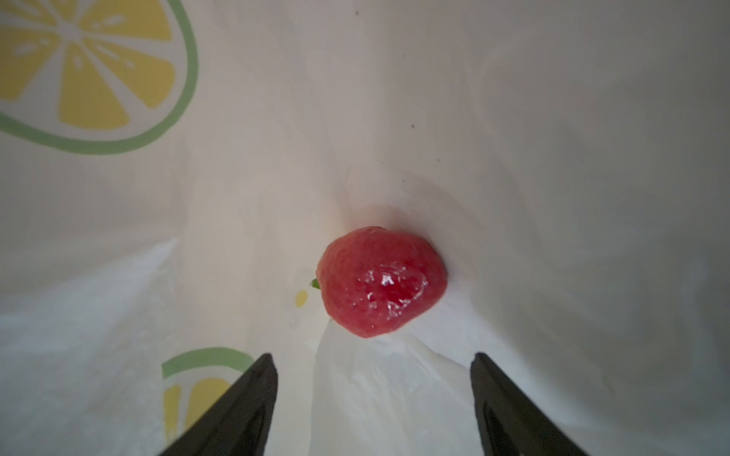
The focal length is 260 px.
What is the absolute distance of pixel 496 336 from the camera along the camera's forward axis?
117 millimetres

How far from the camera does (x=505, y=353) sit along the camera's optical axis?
0.12m

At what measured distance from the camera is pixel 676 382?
64 mm

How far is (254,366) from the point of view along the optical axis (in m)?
0.08

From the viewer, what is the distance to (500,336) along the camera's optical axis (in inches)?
4.52

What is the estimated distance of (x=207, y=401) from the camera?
21.5 cm

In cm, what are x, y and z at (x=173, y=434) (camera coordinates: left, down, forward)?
(16.7, 16.7, 21.3)

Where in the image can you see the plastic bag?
(394,99)

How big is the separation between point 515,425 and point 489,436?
2.0 cm

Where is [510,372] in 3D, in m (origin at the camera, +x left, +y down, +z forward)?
(-0.064, 0.067, 0.120)

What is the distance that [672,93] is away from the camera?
46 mm

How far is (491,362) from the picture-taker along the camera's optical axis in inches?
3.38
